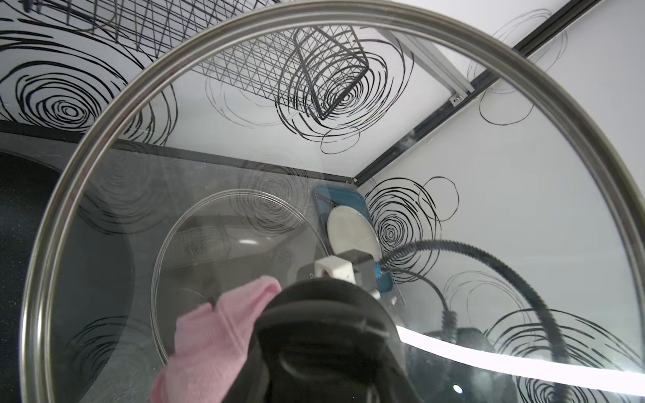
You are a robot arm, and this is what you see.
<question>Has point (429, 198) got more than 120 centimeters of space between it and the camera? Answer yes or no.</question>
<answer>no</answer>
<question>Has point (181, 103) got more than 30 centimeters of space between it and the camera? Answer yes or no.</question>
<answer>yes</answer>
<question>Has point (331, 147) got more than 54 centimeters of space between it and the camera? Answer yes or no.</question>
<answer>yes</answer>
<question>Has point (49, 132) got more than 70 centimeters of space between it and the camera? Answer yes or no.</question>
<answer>no</answer>
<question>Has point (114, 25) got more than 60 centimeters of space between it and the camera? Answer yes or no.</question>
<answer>no</answer>
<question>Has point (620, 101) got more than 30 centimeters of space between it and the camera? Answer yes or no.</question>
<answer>yes</answer>
